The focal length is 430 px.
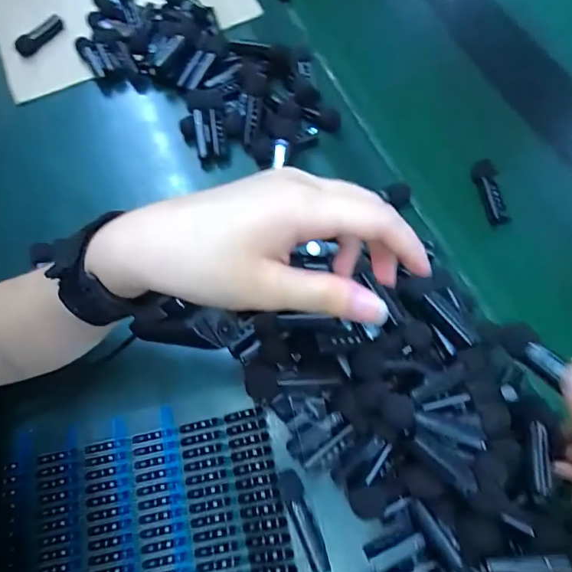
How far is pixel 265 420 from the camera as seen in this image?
0.311 m

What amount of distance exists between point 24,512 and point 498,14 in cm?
76.8

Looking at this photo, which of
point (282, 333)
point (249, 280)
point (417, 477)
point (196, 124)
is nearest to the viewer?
point (249, 280)

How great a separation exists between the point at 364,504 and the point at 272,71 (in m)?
0.393

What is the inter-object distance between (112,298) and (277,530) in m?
0.197

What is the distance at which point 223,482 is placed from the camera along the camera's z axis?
30.9 centimetres

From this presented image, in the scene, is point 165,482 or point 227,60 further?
point 227,60

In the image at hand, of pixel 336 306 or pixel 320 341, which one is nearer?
pixel 336 306

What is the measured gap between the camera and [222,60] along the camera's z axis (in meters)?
0.445

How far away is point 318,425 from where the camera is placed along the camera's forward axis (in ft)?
0.998

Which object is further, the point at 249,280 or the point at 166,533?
the point at 166,533

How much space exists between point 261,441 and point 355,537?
9.0 cm

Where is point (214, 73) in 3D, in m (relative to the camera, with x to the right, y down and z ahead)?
(-0.079, -0.228, 0.444)

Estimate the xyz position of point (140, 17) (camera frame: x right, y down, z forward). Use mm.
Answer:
(-166, -302, 458)

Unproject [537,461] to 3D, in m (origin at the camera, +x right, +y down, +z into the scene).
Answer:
(0.157, 0.110, 0.292)

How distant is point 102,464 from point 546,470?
0.300 meters

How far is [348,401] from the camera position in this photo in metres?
0.302

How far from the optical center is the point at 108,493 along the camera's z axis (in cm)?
30.8

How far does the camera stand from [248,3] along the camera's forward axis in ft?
1.641

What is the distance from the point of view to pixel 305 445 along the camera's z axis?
30.4 centimetres

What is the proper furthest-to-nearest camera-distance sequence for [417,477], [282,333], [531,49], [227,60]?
[531,49], [227,60], [282,333], [417,477]

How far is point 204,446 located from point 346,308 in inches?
7.65

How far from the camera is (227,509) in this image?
11.94 inches
